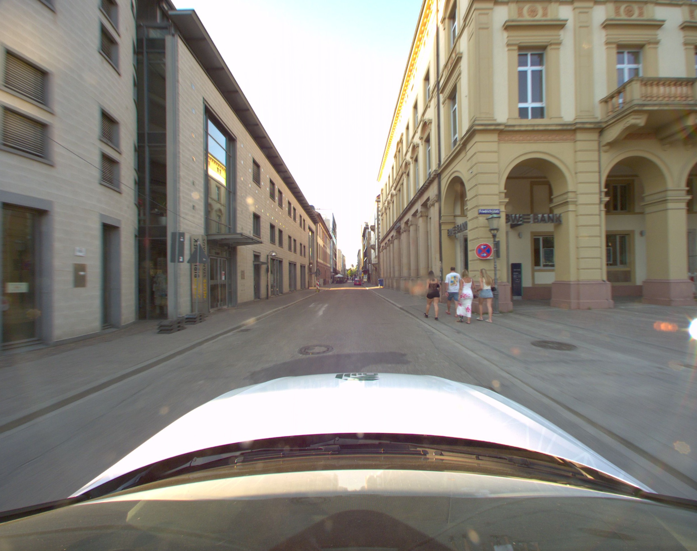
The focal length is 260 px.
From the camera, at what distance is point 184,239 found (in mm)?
8187

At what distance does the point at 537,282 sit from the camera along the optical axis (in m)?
14.3

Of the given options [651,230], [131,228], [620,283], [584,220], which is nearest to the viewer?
[131,228]

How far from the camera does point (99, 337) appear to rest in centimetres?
685

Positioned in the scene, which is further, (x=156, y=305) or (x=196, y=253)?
(x=156, y=305)

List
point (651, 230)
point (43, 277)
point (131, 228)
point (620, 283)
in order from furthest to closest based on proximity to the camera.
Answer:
point (620, 283) > point (651, 230) > point (131, 228) > point (43, 277)

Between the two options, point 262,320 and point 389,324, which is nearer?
point 389,324

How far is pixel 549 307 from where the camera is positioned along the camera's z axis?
390 inches

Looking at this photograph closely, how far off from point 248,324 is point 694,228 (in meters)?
23.4

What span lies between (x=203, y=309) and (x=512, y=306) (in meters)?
12.5

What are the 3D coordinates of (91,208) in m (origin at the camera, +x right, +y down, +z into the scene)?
(-6.96, -1.71, 6.93)

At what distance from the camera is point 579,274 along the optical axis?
10101mm

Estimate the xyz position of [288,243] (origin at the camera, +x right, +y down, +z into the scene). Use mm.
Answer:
(-6665, -3075, 26650)

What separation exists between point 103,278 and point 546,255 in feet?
63.3

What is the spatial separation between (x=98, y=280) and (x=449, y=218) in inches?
559

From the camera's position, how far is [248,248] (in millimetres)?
16502

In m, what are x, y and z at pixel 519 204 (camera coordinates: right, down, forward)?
(9.07, -3.75, 14.26)

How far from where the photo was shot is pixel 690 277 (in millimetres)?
11989

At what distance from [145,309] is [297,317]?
19.6 ft

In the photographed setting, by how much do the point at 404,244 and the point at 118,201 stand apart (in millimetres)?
19713

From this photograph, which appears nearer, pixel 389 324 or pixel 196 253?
pixel 389 324

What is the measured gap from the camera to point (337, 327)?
760 cm

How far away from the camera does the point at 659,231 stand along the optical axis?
413 inches
